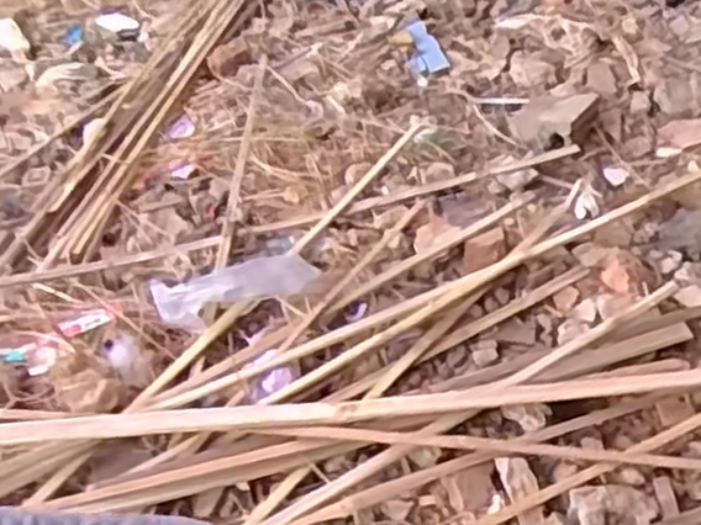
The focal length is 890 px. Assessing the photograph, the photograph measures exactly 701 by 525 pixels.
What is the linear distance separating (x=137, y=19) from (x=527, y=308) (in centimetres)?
114.5

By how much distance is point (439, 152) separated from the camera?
1.444 m

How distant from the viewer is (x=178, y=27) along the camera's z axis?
6.043 ft

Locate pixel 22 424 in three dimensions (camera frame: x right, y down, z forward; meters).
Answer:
(-0.361, 0.179, 0.998)

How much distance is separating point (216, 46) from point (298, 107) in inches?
11.34

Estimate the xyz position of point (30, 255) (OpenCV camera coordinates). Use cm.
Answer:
(-45.6, -1.0, 129.0)

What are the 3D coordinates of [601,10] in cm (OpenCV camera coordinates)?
(49.5, -49.7, 174.5)

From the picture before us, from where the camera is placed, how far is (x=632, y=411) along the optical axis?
104.2 centimetres

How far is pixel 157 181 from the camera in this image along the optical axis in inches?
55.65

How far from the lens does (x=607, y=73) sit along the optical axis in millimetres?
1576

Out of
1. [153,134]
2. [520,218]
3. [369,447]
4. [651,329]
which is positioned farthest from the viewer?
[153,134]

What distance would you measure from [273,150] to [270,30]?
459 millimetres

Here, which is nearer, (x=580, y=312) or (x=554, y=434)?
(x=554, y=434)

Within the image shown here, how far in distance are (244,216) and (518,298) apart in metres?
0.443

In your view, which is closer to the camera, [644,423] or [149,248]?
[644,423]

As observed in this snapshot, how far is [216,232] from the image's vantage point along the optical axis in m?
1.333

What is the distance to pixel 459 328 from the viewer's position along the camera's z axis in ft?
3.708

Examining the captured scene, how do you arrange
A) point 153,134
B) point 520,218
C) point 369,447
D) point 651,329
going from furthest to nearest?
point 153,134
point 520,218
point 651,329
point 369,447

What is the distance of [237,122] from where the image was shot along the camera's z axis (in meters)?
1.455

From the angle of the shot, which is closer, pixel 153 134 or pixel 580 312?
pixel 580 312

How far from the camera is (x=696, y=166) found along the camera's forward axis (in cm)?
134.8

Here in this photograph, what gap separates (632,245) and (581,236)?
77 millimetres

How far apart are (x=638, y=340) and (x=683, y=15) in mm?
893
